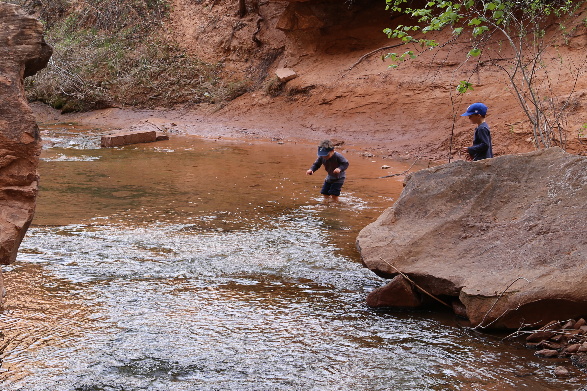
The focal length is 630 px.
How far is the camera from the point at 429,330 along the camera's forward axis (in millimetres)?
4936

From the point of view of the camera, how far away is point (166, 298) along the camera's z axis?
17.1ft

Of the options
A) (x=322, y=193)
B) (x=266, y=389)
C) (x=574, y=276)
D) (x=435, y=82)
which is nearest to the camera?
(x=266, y=389)

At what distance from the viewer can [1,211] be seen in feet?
11.5

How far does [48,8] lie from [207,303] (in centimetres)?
1964

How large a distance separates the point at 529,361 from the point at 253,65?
15.1 m

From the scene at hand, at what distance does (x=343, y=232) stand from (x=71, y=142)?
28.4ft

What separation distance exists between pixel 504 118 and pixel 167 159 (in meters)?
6.51

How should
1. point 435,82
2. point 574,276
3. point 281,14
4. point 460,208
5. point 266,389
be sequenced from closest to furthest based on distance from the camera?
point 266,389 < point 574,276 < point 460,208 < point 435,82 < point 281,14

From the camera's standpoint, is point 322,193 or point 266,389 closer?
point 266,389

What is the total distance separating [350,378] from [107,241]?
3569mm

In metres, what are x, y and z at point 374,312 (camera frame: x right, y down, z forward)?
(0.66, 0.96, 5.26)

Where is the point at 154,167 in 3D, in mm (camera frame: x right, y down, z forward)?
(-2514, -510, 11267)

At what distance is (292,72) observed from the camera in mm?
16814

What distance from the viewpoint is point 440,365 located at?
4.31 m

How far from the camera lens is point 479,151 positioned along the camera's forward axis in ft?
24.7

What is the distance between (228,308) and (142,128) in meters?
10.3

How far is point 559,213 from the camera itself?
17.5ft

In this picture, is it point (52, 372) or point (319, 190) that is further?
point (319, 190)

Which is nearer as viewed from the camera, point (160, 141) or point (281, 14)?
point (160, 141)

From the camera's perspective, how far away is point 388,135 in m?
14.0

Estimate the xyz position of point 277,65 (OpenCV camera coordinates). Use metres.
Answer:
(-0.46, -3.67, 17.86)

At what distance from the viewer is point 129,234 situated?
22.8ft
